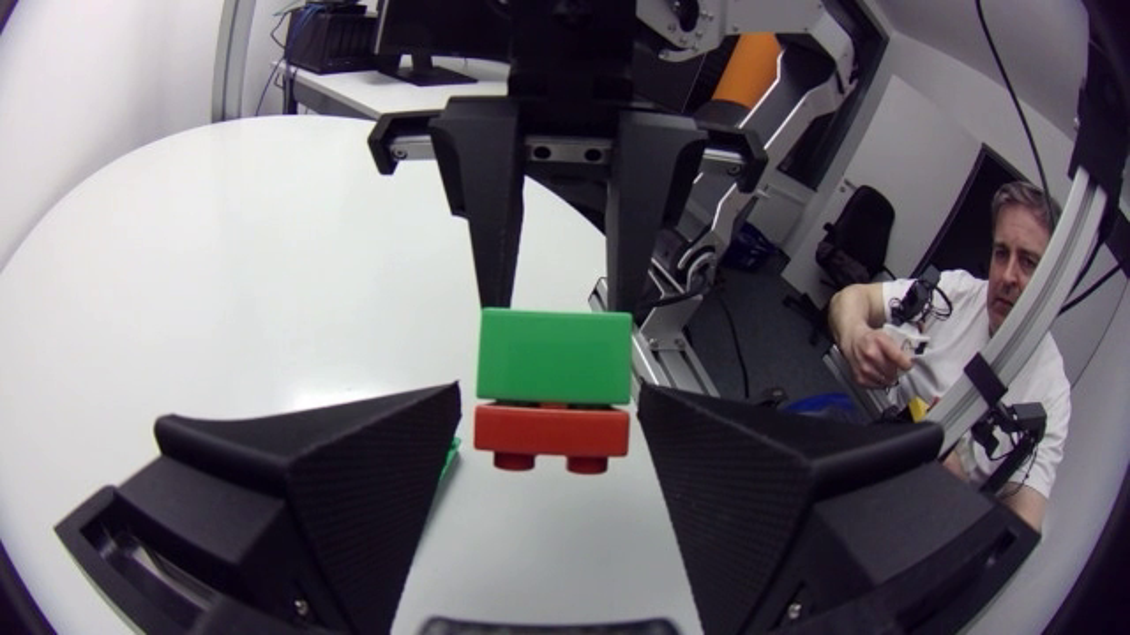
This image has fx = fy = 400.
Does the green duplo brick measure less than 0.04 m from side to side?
yes
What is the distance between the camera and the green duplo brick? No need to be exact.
0.08 m
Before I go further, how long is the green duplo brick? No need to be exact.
0.03 m
